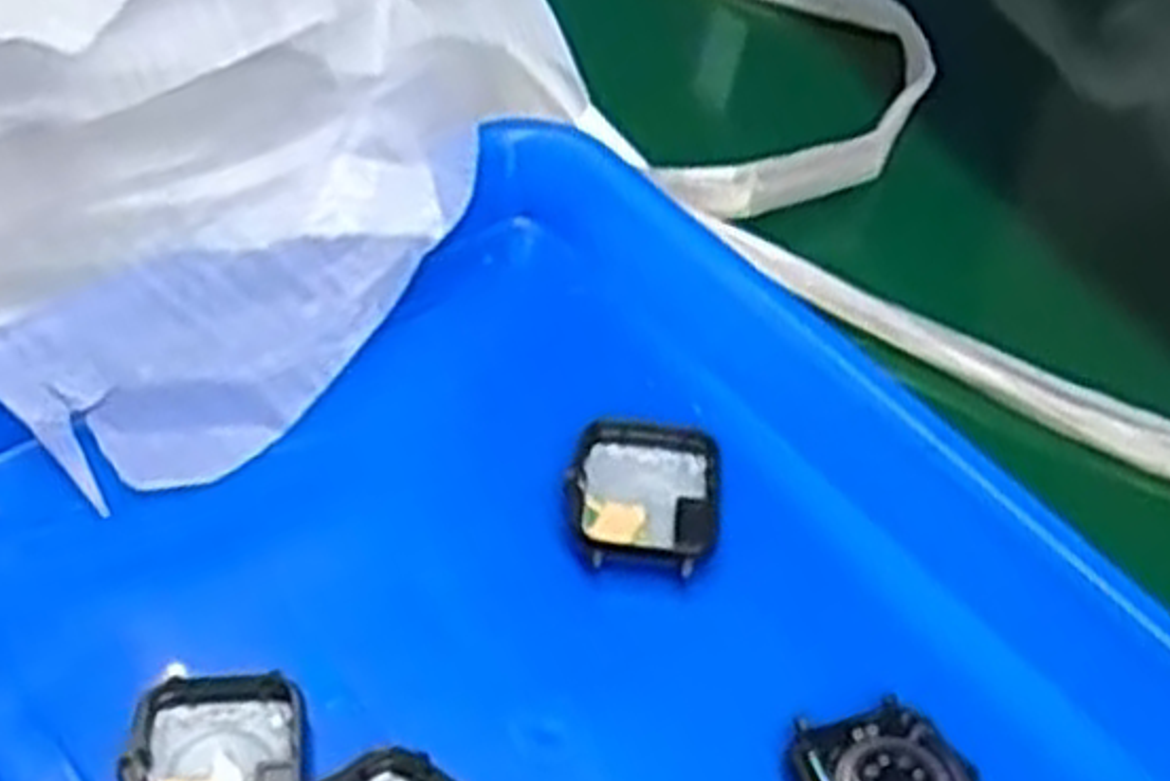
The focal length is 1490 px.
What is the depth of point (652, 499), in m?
0.38
